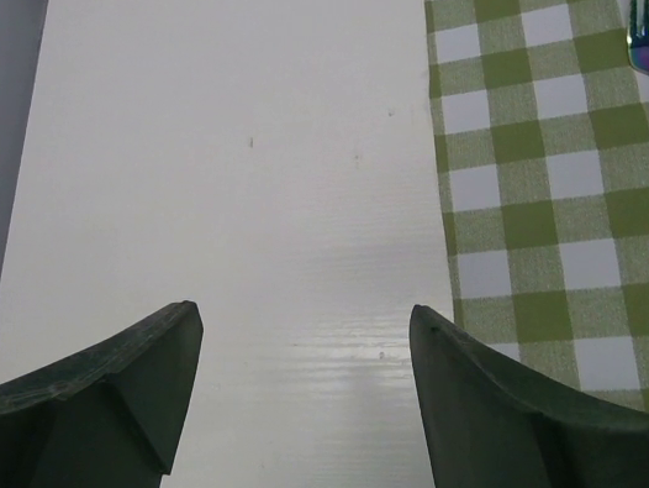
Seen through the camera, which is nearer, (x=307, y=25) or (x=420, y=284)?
(x=420, y=284)

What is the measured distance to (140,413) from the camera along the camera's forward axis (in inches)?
3.90

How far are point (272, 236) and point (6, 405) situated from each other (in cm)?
22.6

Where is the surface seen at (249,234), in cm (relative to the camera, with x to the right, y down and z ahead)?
(-4.6, -0.6, 29.6)

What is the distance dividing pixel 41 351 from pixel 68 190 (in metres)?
0.12

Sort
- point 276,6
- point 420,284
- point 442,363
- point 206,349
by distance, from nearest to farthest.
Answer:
1. point 442,363
2. point 420,284
3. point 206,349
4. point 276,6

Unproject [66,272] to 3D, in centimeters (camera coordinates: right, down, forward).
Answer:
(-17.7, 2.0, 32.7)

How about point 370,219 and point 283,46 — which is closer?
point 370,219

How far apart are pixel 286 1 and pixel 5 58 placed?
26.6 cm

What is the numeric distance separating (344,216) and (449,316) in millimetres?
82

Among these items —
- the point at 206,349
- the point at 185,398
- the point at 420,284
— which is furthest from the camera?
the point at 206,349

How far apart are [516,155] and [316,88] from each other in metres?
0.13

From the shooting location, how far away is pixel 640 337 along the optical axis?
0.22m

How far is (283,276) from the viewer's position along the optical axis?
0.28 metres

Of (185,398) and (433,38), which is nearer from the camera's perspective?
(185,398)

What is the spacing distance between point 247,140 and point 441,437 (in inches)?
9.80

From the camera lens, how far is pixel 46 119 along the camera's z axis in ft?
1.24

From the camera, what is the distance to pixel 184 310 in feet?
0.43

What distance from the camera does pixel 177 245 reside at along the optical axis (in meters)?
0.31

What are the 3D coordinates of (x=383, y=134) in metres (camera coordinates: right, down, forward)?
(0.035, -0.065, 0.290)

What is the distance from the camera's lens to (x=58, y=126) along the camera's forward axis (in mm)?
370

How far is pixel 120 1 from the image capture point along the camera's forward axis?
1.288 feet

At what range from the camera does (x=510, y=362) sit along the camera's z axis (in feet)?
0.32
